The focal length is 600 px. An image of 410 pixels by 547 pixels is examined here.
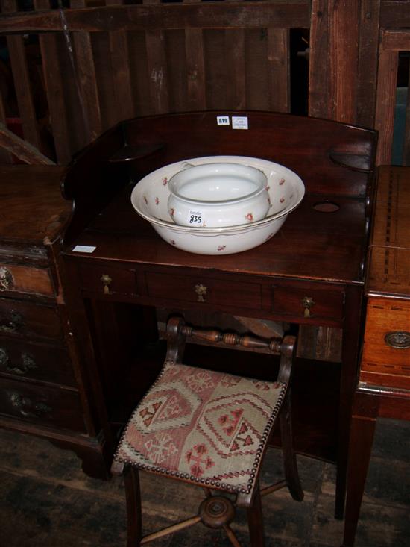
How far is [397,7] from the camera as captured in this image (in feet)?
5.62

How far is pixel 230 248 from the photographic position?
1.53 m

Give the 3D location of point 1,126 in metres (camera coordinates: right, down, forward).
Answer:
(-0.78, -0.57, 2.32)

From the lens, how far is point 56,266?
67.4 inches

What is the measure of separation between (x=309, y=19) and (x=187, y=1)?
1.32ft

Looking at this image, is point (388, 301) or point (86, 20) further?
point (86, 20)

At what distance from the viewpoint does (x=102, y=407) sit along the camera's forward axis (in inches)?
79.6

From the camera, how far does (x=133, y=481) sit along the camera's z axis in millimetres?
1661

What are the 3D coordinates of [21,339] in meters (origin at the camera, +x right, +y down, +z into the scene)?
(-0.59, 0.21, 1.94)

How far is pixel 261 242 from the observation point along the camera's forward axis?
157 cm

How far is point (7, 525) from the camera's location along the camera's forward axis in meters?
2.01

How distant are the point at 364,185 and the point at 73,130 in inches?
45.1

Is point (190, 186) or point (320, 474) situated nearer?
point (190, 186)

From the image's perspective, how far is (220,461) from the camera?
149 centimetres

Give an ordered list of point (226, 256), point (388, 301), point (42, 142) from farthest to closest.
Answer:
point (42, 142), point (226, 256), point (388, 301)

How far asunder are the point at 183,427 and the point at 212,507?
36 cm

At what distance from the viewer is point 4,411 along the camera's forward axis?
2178mm

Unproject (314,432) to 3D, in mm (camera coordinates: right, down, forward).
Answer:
(357, 519, 1966)

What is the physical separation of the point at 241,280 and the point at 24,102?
4.23 ft

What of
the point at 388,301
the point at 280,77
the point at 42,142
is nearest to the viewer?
the point at 388,301

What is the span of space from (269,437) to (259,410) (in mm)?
77

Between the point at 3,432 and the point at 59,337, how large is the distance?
2.46 ft

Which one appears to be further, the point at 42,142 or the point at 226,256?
the point at 42,142
